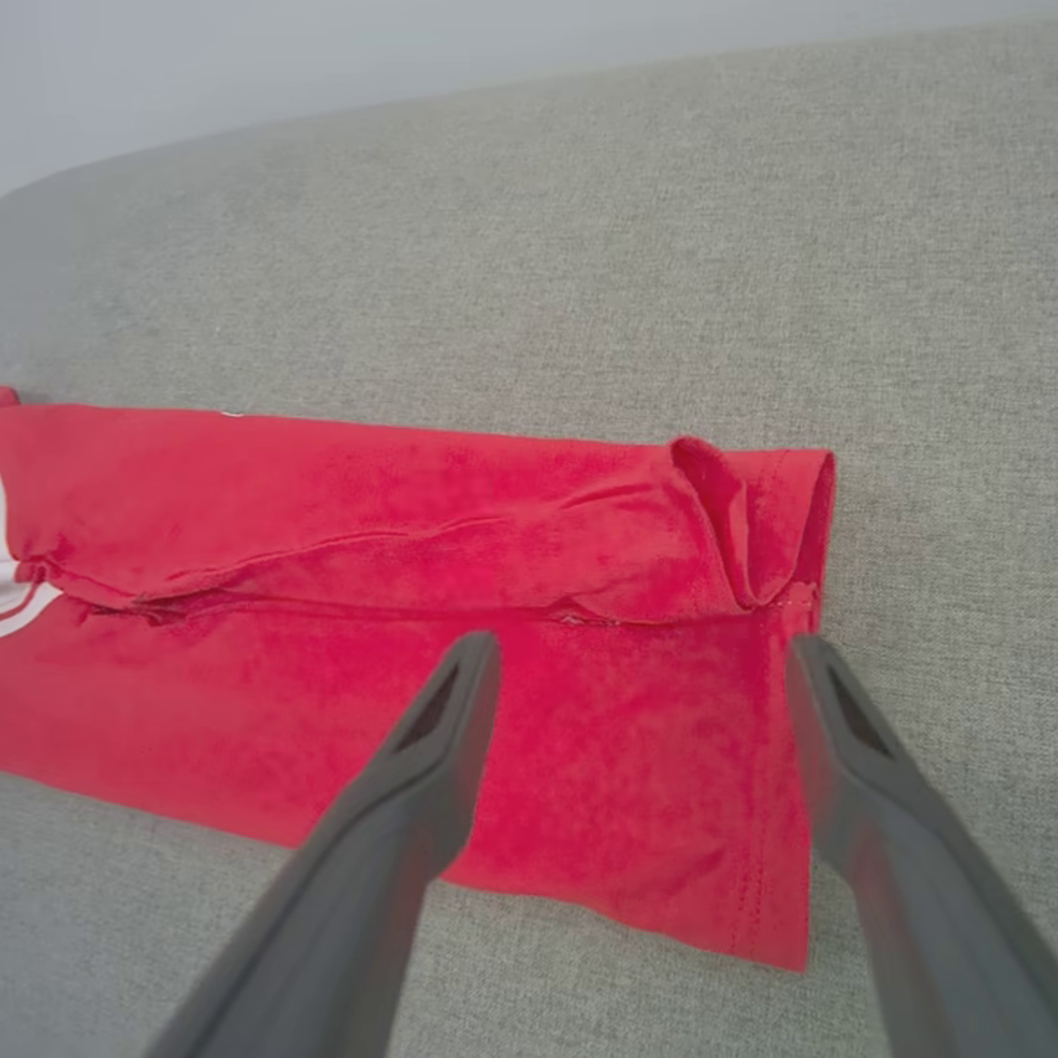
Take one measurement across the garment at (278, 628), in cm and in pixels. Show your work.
True size ≈ 14.9 cm
Edges: (258, 838), (300, 418)
Size in the image = √((300 - 258)² + (838 - 418)²) = 422 px
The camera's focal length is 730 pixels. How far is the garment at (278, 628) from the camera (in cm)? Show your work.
Distance = focal length · true size / size in the image = 730 · 14.9 / 422 = 25.8 cm
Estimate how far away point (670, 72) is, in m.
0.357
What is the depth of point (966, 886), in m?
0.066
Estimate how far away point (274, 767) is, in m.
0.228
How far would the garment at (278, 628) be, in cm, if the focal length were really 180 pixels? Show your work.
Distance = focal length · true size / size in the image = 180 · 14.9 / 422 = 6.4 cm
